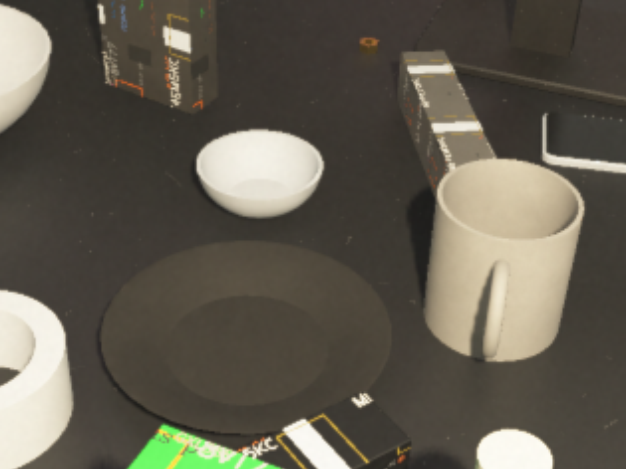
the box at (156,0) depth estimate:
918 mm
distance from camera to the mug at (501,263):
677 mm
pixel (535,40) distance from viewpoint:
1048 mm
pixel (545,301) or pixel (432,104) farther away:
pixel (432,104)
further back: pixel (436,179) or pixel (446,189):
pixel (436,179)
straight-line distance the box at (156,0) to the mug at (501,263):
395 mm
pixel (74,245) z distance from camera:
814 mm
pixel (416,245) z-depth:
826 mm
